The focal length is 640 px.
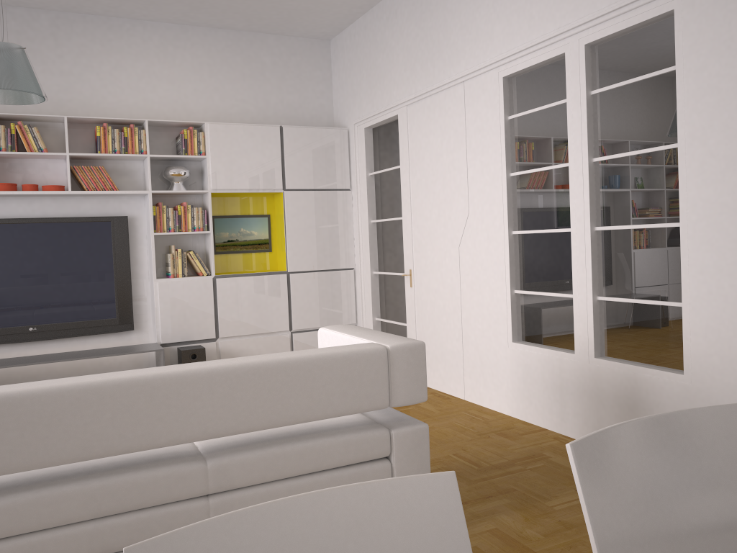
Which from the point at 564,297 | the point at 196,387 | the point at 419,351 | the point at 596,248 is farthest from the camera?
the point at 564,297

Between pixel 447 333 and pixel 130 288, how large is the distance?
2.99 meters

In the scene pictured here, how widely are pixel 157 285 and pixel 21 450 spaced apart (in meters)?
3.96

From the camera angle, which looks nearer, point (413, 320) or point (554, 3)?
point (554, 3)

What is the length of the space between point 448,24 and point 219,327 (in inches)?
134

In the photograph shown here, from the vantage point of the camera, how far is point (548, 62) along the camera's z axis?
4.06 metres

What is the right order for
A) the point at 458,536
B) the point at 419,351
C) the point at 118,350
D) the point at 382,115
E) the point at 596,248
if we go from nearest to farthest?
the point at 458,536 → the point at 419,351 → the point at 596,248 → the point at 118,350 → the point at 382,115

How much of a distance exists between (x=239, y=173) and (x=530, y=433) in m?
3.67

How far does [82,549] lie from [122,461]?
11.9 inches

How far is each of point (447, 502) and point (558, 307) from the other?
3335 mm

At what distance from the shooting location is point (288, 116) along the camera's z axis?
22.3 feet

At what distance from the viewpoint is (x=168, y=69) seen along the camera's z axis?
625 centimetres

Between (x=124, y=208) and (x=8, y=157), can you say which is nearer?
(x=8, y=157)

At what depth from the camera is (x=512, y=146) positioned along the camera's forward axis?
14.5 feet

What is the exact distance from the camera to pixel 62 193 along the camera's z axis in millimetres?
5523

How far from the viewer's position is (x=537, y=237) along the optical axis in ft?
13.9

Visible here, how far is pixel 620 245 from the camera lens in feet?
11.9

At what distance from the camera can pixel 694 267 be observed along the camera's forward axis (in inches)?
124

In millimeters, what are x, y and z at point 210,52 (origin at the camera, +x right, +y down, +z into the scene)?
(-1593, -2119, 6436)

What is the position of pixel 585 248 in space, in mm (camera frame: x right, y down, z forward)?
(1294, -86, 3805)

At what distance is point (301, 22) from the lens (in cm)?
640

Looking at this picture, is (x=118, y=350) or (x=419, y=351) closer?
(x=419, y=351)

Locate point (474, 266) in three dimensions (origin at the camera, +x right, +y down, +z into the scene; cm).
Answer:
(80, 2, 482)
